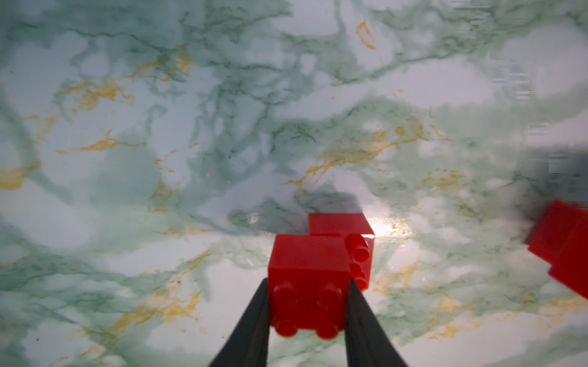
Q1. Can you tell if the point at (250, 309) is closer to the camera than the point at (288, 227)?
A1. Yes

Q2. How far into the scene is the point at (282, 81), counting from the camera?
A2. About 10.1 cm

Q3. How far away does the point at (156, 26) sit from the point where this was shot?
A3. About 9.5 cm

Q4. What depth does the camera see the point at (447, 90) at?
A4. About 10.3 cm

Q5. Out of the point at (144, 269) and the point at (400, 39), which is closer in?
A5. The point at (400, 39)

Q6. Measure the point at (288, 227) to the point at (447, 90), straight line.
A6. About 10.7 cm

